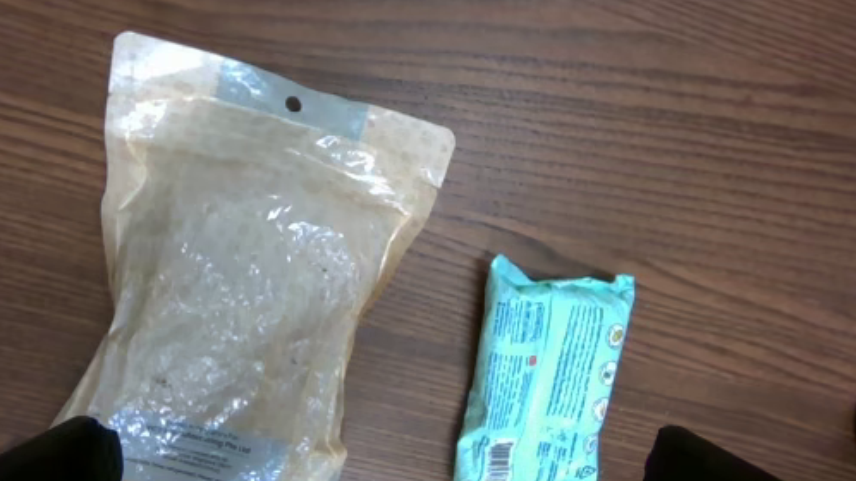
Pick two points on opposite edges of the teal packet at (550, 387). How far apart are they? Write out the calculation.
Real span ~ 7.0 cm
Opposite edges: (475, 374), (607, 398)
Span in pixels = sqrt((607 - 475)**2 + (398 - 374)**2) = 134 px
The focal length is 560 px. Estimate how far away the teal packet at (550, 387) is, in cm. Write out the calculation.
Distance = focal length * real span / span in pixels = 560 * 7.0 / 134 = 29.3 cm
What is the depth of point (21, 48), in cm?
26.0
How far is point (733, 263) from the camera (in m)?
0.316
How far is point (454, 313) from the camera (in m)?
0.298
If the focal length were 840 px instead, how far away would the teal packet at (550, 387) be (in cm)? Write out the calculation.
Distance = focal length * real span / span in pixels = 840 * 7.0 / 134 = 43.9 cm
